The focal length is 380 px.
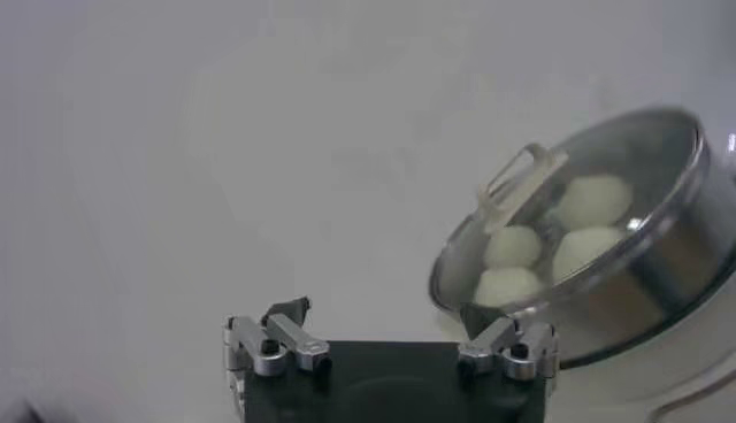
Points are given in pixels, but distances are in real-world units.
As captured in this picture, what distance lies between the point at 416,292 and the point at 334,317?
162 millimetres

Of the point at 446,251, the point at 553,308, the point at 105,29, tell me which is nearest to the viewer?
the point at 553,308

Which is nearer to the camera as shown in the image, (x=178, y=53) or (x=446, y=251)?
(x=446, y=251)

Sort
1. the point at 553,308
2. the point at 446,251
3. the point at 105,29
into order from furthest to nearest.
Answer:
1. the point at 105,29
2. the point at 446,251
3. the point at 553,308

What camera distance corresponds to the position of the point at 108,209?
2.113 ft

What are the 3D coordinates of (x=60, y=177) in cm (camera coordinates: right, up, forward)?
(-52.2, 6.0, 63.1)

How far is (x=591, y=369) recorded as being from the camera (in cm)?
30.3

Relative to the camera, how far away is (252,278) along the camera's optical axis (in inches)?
26.77

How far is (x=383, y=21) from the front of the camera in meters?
0.668

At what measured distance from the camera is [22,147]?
0.608 meters

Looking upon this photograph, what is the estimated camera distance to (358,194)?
0.695m

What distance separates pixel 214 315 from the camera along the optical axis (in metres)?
0.673

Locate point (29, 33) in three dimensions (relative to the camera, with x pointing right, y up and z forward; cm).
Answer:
(-53.3, 28.0, 58.8)

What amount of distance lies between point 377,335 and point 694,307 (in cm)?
51.3

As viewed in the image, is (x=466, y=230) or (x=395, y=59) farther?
(x=395, y=59)

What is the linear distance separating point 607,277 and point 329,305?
0.505 meters

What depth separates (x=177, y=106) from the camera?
64.3cm

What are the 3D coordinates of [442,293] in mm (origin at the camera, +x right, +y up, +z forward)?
(79, -89, 416)

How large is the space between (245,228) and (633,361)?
1.901 feet

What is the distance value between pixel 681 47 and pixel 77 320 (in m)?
1.187

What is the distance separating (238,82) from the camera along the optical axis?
0.658 m

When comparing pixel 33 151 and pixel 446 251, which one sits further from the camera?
pixel 33 151

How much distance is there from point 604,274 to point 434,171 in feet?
1.475
